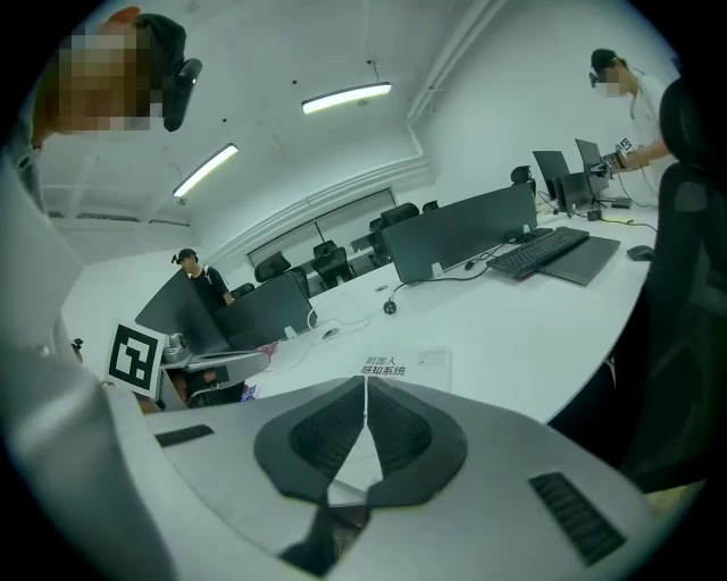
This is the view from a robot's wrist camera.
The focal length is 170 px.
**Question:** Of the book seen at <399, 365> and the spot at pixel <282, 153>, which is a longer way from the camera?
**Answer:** the spot at pixel <282, 153>

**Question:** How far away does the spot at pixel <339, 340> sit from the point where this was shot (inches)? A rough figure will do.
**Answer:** 21 inches

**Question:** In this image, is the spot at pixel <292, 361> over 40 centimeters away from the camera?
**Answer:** yes

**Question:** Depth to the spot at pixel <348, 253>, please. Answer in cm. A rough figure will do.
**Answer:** 360 centimeters

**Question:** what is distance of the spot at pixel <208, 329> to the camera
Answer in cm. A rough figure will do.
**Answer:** 51 centimeters

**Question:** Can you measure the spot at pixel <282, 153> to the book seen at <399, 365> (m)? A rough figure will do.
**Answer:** 3.87 meters

